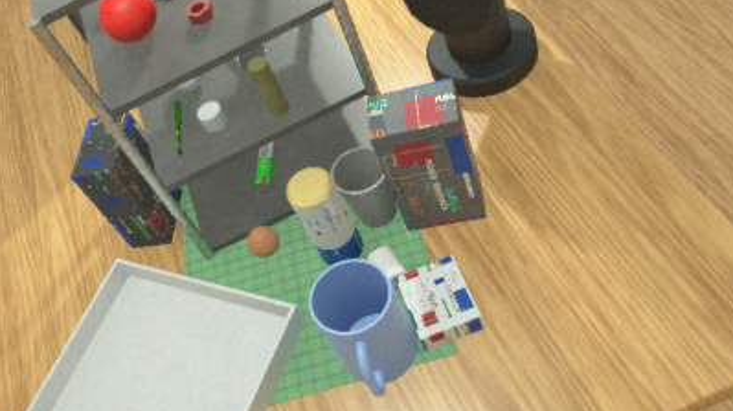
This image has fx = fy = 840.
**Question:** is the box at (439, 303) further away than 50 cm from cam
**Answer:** Yes

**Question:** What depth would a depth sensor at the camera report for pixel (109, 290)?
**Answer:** 104 cm

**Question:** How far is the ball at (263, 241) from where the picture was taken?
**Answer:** 101 cm

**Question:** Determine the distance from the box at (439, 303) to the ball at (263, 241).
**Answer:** 23 cm

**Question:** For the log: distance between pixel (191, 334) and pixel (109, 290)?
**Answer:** 14 cm

